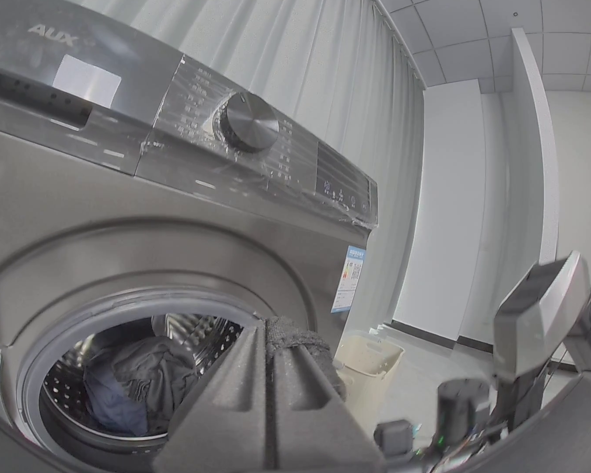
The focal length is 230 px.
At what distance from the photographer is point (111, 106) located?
10.9 centimetres

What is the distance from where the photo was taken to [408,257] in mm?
2345

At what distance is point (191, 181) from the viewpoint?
172 millimetres

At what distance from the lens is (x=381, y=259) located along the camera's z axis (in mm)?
1856

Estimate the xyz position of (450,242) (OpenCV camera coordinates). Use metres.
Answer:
(1.571, 0.099, 2.119)

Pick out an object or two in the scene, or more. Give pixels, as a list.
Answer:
- fabric (296, 336)

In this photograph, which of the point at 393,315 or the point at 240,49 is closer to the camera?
the point at 240,49

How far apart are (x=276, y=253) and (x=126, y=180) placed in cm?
16.9

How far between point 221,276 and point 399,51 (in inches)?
112.31

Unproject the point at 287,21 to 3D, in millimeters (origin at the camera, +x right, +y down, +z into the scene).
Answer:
(-5, -1045, 818)

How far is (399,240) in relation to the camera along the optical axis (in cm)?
208.5

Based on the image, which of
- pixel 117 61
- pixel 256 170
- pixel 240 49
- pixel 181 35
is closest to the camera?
pixel 117 61

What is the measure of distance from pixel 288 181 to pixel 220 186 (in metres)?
0.076

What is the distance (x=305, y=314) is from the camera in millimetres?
325

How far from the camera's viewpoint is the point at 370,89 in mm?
1391

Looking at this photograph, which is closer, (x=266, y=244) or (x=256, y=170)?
(x=256, y=170)

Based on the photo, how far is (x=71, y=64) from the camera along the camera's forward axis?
0.081 metres

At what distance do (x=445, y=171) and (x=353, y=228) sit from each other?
2.526 meters
